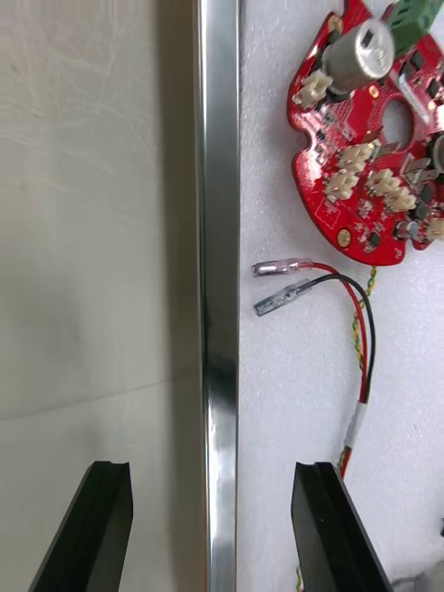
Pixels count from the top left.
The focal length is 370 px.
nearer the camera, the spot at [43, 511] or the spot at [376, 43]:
The spot at [376, 43]
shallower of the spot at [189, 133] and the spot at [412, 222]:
The spot at [189, 133]
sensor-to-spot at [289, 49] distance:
13 cm
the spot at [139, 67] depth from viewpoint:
11 cm
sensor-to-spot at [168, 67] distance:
11 cm
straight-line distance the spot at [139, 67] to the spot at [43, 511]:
16 cm
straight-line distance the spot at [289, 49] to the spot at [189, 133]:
5 cm
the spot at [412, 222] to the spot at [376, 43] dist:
6 cm
